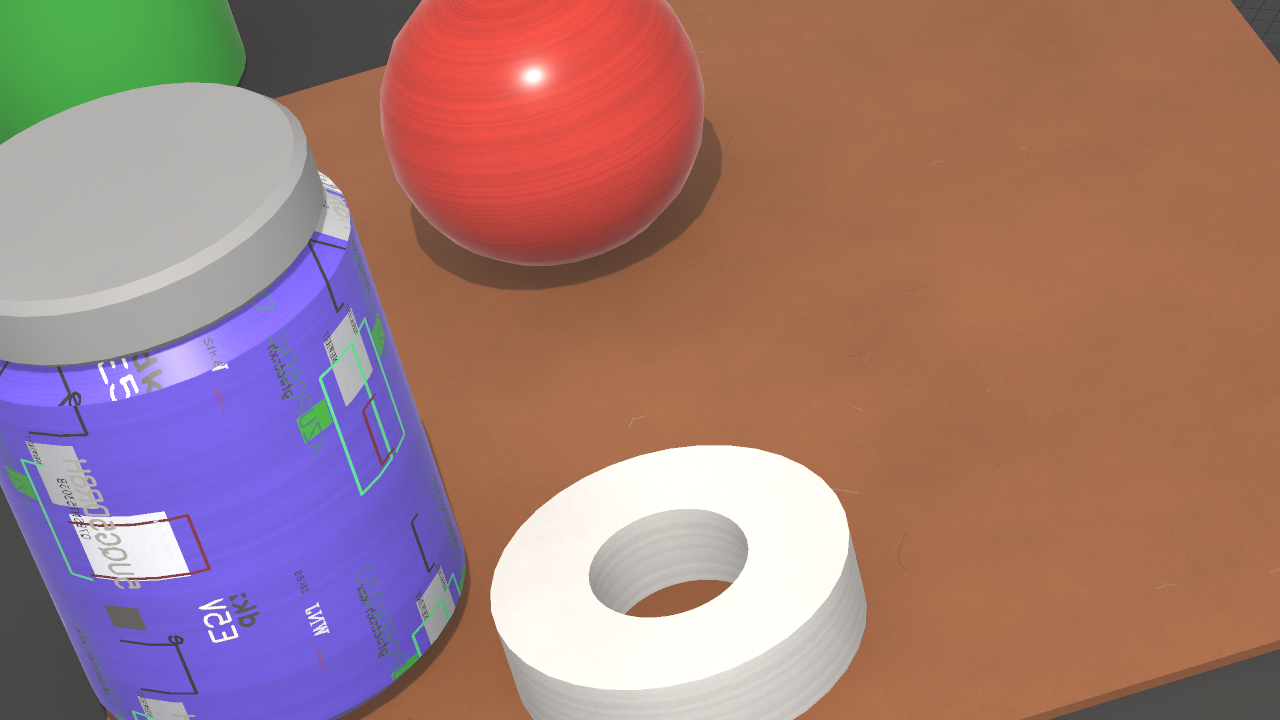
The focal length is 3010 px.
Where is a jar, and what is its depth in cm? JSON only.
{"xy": [211, 414], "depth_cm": 55.0}
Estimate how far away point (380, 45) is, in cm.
82.8
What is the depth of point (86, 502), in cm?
56.2
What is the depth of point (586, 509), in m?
0.608
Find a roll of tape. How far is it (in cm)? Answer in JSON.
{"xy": [667, 542], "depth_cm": 60.7}
